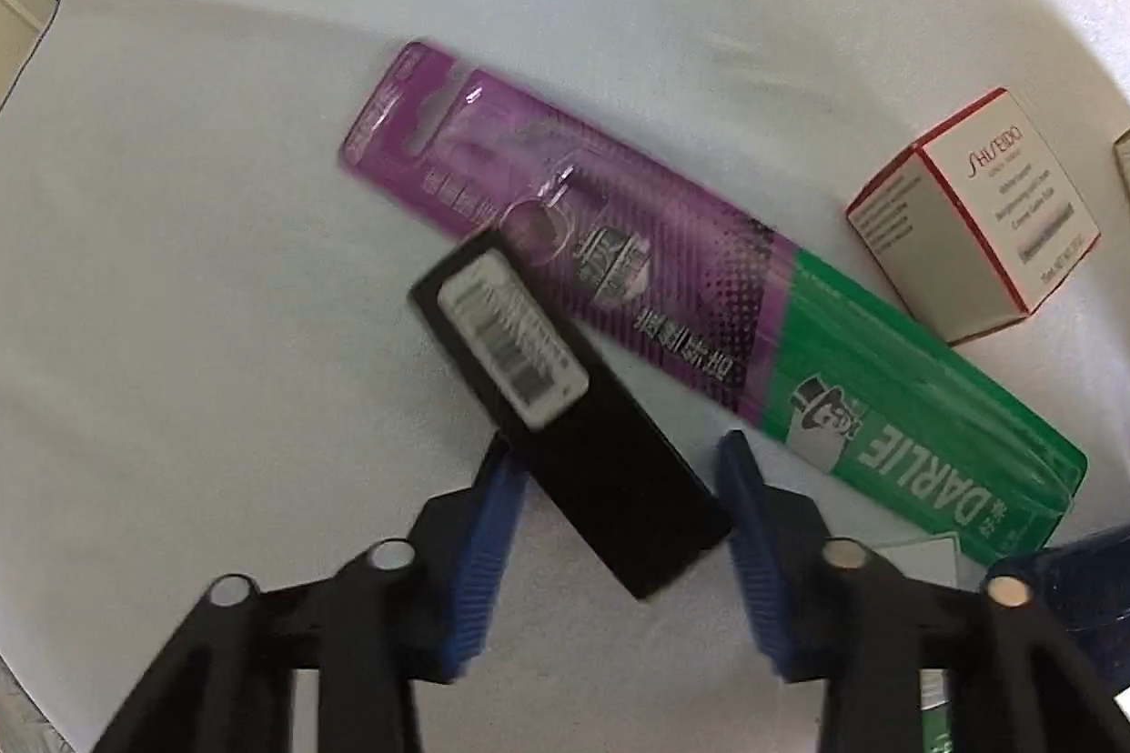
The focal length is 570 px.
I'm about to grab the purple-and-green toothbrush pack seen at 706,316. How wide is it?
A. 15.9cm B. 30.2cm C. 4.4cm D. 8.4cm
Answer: C.
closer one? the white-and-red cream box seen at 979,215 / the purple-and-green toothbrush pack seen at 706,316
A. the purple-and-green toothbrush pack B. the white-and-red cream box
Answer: B.
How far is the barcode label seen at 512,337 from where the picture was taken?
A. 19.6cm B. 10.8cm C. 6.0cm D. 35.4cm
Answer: B.
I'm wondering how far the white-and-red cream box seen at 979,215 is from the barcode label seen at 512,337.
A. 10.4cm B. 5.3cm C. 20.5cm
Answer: A.
